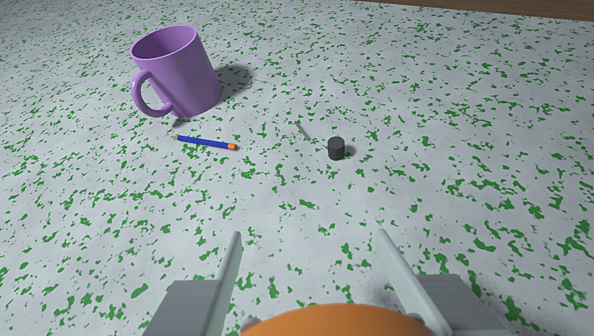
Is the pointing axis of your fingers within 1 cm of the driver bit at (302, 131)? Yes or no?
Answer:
No.
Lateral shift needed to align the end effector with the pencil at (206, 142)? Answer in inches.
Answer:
Left 4.2 in.
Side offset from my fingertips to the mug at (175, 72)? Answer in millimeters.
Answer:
Left 140 mm.
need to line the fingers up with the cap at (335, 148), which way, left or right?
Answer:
Right.
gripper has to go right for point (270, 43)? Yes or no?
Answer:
No.
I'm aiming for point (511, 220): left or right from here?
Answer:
Right.
